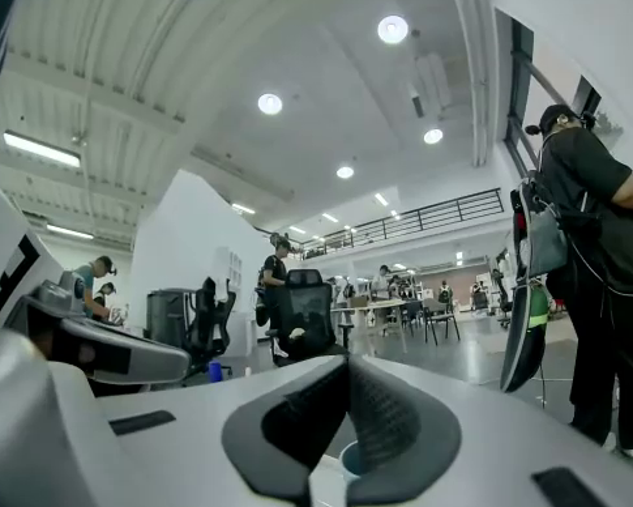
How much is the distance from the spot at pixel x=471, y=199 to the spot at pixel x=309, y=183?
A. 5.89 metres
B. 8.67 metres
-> A. 5.89 metres
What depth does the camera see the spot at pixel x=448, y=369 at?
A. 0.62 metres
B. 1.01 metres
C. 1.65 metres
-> C. 1.65 metres
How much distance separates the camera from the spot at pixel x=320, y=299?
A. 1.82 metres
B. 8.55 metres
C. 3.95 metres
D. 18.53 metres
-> A. 1.82 metres
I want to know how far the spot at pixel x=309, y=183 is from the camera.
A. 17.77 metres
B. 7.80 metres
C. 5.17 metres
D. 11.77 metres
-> B. 7.80 metres
